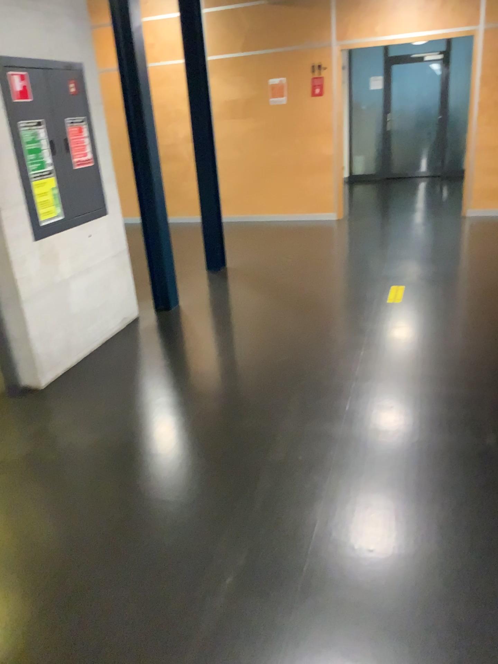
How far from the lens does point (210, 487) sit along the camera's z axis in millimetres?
2275

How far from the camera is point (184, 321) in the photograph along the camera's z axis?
13.5 feet

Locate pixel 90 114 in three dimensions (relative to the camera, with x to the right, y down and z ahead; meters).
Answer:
(-1.04, -1.40, 3.64)

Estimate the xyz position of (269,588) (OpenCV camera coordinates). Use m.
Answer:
(0.07, 0.85, 1.77)

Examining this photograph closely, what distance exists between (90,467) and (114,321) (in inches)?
67.2

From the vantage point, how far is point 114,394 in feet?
10.3

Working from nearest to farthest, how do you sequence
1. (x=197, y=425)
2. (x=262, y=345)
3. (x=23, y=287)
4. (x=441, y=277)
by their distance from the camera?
(x=197, y=425)
(x=23, y=287)
(x=262, y=345)
(x=441, y=277)

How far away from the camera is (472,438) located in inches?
96.9

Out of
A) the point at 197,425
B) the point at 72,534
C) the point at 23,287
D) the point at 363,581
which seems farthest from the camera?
the point at 23,287

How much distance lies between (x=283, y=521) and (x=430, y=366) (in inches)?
59.1

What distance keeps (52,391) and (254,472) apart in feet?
4.89

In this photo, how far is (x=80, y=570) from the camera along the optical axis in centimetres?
191

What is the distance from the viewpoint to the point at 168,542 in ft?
6.56

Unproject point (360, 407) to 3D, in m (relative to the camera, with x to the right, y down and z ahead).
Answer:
(0.57, 0.42, 2.79)

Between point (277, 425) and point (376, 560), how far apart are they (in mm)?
941

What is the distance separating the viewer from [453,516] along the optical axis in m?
2.01

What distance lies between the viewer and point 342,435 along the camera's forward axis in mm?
2568

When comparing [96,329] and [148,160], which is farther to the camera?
[148,160]

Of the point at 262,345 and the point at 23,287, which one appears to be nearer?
the point at 23,287

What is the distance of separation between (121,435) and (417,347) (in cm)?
184

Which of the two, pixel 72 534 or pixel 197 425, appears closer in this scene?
pixel 72 534

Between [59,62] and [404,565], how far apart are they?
3.26 m

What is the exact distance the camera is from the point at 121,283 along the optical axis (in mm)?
4102
